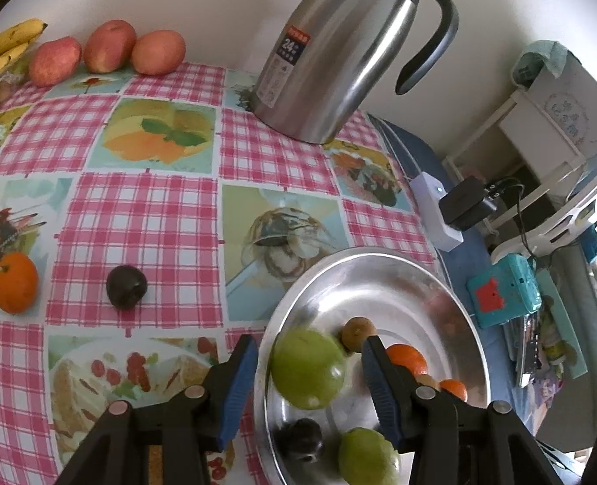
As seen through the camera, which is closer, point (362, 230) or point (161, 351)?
point (161, 351)

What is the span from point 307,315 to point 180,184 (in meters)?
0.14

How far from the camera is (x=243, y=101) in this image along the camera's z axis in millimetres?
307

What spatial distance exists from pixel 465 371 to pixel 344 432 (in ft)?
0.49

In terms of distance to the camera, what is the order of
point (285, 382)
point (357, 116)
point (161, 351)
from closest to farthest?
point (285, 382), point (161, 351), point (357, 116)

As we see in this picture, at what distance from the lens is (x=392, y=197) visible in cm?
32.2

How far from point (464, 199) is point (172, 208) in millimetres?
314

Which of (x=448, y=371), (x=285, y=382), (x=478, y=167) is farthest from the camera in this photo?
(x=478, y=167)

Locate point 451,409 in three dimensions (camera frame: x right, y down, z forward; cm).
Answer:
(4.7, 5.0, 6.0)

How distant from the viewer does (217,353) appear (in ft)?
0.49

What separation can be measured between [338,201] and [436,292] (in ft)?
0.43

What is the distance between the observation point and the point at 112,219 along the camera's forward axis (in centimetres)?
15.9

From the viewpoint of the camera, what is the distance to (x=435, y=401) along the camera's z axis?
0.216 ft

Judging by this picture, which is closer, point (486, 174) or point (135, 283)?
point (135, 283)

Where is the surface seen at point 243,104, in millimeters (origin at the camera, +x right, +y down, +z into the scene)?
(-69, -175, 302)

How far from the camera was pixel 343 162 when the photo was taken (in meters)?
0.32

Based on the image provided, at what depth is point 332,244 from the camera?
0.23 metres

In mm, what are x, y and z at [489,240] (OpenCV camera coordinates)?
(408, -15, 469)

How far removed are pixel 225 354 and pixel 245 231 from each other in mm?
93

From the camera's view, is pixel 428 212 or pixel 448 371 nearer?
pixel 448 371

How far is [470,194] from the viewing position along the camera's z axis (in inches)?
10.75

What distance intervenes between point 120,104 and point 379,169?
0.33 m

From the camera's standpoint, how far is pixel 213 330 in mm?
155
